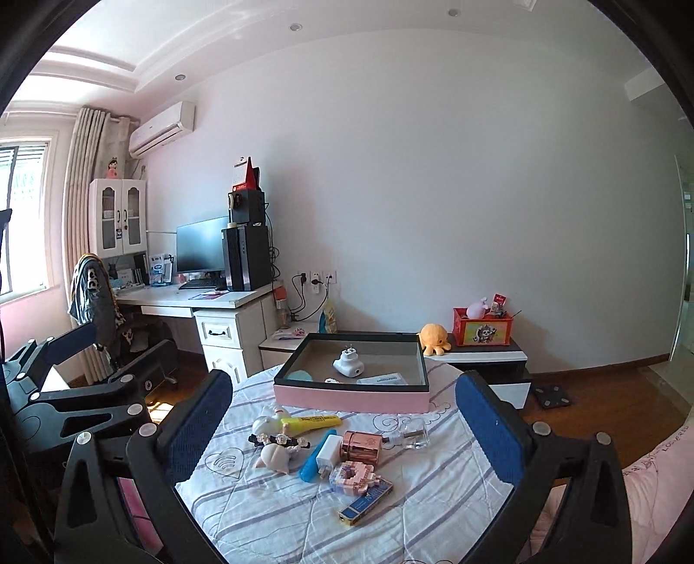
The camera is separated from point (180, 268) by 1.8 meters.
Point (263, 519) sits 0.2 meters from the camera.
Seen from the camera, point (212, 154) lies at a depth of 1.7 meters.
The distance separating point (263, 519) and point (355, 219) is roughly 1.5 meters.
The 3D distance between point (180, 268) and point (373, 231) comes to 1.4 meters.
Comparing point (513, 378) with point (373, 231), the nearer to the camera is point (513, 378).
